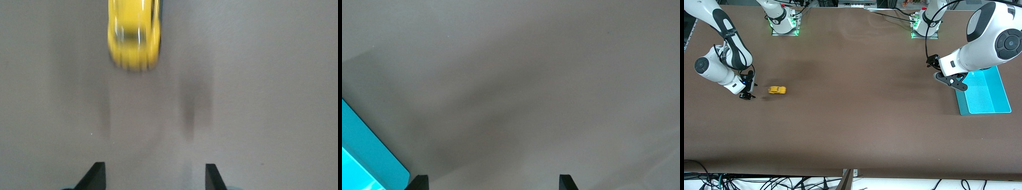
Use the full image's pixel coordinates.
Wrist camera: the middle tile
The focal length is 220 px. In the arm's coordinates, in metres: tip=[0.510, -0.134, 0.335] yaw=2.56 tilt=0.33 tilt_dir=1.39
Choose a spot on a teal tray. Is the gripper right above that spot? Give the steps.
Teal tray: pixel (350, 155)
Going straight down, the gripper lands at: (482, 64)
Offset right in the picture ~ -0.249 m
Offset up in the picture ~ -0.127 m
Picture right, in the arm's axes = (cos(yaw), sin(yaw)) = (cos(2.56), sin(2.56)) = (-0.836, 0.549)
Picture up, in the arm's axes = (-sin(yaw), cos(yaw)) = (-0.549, -0.836)
Move = offset right * picture right + offset up * picture up = -0.249 * (-0.836, 0.549) + (-0.127) * (-0.549, -0.836) = (0.278, -0.031) m
New position = tip + move = (0.510, -0.134) + (0.278, -0.031) = (0.788, -0.165) m
Length of the move = sqrt(0.278**2 + (-0.031)**2) = 0.280 m
Lined up (within 0.02 m)? 0.280 >= 0.02, so no
